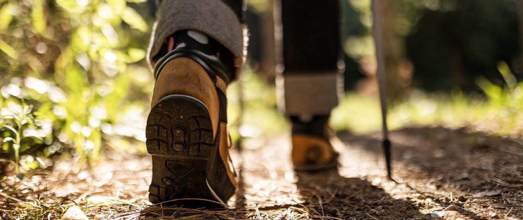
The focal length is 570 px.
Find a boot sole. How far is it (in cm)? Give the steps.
Position in the image: (183, 153)
Edges: (171, 95), (194, 206)
Apparent size = sqrt((194 - 171)**2 + (206 - 95)**2) = 113 px
Real size ~ 14.7 cm
Distance from the camera = focal length * real size / apparent size = 570 * 14.7 / 113 = 74.2 cm
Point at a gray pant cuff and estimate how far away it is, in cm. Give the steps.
Position in the image: (308, 93)
Edges: (277, 96), (342, 90)
Apparent size = sqrt((342 - 277)**2 + (96 - 90)**2) = 65 px
Real size ~ 13.1 cm
Distance from the camera = focal length * real size / apparent size = 570 * 13.1 / 65 = 114.9 cm
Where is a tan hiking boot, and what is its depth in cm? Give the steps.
Position in the image: (190, 131)
Edges: (187, 49), (193, 203)
Apparent size = sqrt((193 - 187)**2 + (203 - 49)**2) = 154 px
Real size ~ 20.3 cm
Distance from the camera = focal length * real size / apparent size = 570 * 20.3 / 154 = 75.1 cm
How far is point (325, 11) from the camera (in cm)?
114.8
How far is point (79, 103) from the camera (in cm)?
108.3
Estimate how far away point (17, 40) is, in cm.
118.7
